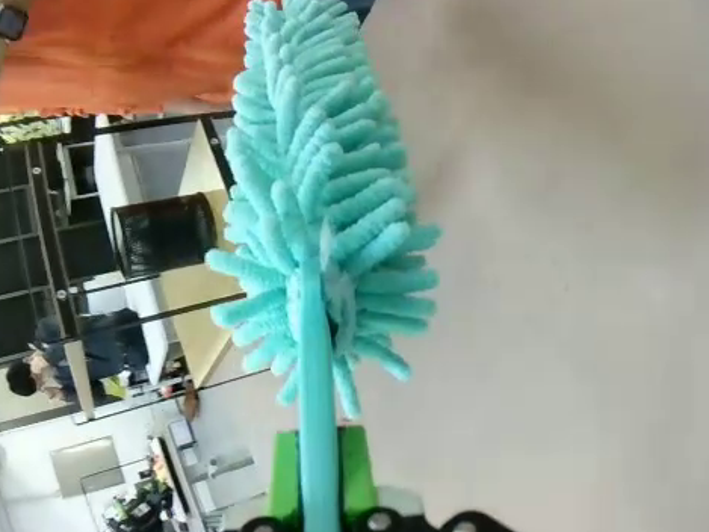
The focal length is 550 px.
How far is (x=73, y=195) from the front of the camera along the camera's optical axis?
6151mm

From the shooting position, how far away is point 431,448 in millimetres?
591

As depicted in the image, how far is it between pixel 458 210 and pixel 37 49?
500 millimetres

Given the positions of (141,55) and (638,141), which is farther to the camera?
(141,55)

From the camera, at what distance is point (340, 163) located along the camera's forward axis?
0.181 meters

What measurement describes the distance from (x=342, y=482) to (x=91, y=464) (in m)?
6.380

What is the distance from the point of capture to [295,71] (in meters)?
0.202

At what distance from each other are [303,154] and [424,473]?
1.732 feet

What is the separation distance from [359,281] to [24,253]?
683.9cm

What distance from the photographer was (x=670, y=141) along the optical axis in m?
0.302

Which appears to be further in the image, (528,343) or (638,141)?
(528,343)

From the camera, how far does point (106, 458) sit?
5431 millimetres

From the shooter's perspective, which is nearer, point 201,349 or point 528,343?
point 528,343

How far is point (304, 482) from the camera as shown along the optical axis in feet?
0.381

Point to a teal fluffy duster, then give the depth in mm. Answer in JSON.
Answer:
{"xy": [322, 213], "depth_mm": 174}

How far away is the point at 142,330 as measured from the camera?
211.4cm

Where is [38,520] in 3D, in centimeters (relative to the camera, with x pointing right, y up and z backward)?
(-346.7, -280.9, -481.9)

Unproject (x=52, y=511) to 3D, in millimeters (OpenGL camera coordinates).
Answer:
(-3327, -2716, -4928)
